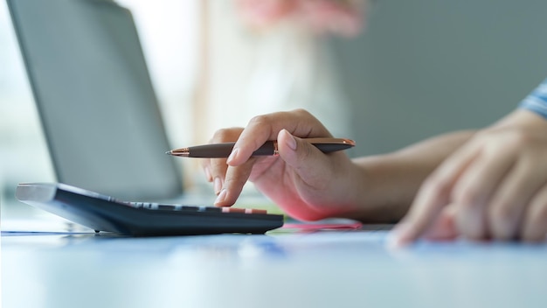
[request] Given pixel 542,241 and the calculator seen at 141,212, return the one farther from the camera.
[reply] the calculator seen at 141,212
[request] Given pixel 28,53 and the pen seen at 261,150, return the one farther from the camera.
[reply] pixel 28,53
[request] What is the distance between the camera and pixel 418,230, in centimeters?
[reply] 48.0 centimeters
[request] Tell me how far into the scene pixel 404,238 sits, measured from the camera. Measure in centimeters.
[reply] 48.6 centimeters
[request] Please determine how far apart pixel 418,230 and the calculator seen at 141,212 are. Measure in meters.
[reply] 0.226 meters
